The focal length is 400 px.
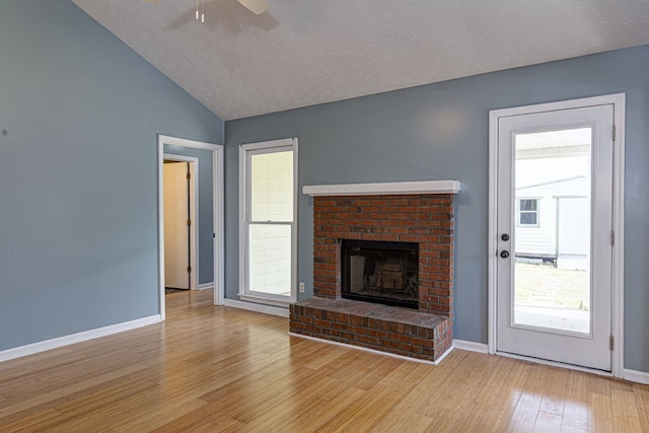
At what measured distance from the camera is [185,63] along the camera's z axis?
4309 millimetres

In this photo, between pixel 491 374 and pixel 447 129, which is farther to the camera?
pixel 447 129

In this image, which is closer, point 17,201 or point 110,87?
point 17,201

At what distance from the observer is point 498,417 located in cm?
247

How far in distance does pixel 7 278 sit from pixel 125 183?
4.42 ft

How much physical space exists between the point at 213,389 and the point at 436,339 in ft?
5.85

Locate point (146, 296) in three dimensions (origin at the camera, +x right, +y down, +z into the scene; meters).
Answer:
(-1.98, 0.89, 4.48)

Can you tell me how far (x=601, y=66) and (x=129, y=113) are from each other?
4.35 meters

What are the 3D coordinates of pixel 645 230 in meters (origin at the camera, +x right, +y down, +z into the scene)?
(2.34, 0.10, 2.93)

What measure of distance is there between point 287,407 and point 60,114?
130 inches

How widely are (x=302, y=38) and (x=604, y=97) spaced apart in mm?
2484

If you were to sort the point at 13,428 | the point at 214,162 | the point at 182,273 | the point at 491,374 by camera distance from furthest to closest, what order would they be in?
1. the point at 182,273
2. the point at 214,162
3. the point at 491,374
4. the point at 13,428

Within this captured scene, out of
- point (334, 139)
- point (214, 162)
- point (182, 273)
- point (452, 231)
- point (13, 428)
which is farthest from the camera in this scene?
point (182, 273)

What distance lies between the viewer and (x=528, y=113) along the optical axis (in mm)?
3338

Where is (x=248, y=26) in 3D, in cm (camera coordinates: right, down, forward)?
(-68, -170, 361)

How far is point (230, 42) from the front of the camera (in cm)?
386

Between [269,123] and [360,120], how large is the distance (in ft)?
4.25

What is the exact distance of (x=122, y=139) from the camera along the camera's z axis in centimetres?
421

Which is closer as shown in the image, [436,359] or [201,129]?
[436,359]

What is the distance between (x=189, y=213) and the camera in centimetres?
641

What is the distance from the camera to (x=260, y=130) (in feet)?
16.6

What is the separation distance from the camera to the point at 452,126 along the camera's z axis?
12.1 feet

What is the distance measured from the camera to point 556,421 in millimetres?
2418
